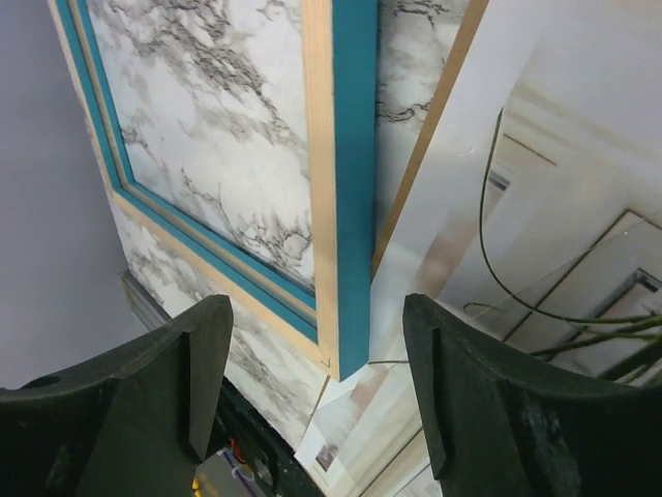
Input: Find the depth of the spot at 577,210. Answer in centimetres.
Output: About 10.8 centimetres.
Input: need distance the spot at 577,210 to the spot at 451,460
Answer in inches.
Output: About 2.8 inches.
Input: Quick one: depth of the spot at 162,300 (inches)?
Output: About 19.4 inches.
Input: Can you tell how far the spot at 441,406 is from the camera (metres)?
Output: About 0.103 metres.
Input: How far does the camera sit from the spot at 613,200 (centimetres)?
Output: About 10.1 centimetres.
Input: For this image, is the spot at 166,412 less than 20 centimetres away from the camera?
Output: Yes.
